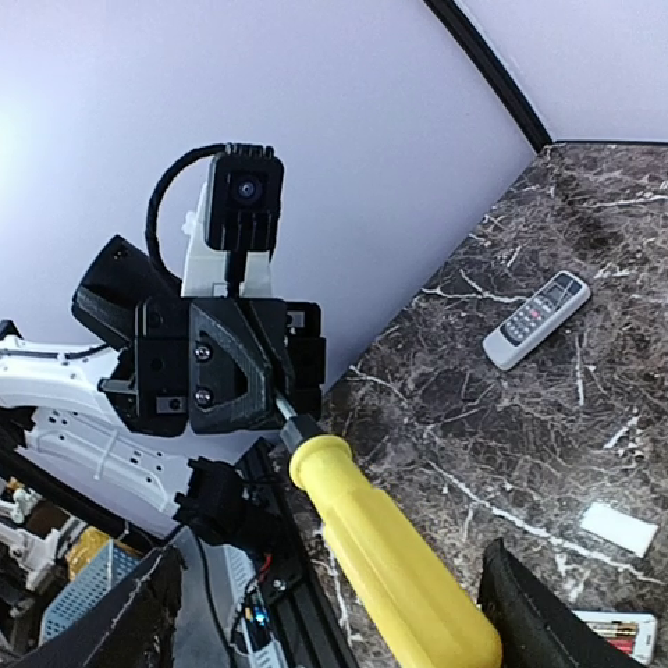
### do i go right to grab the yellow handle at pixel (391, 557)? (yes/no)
Yes

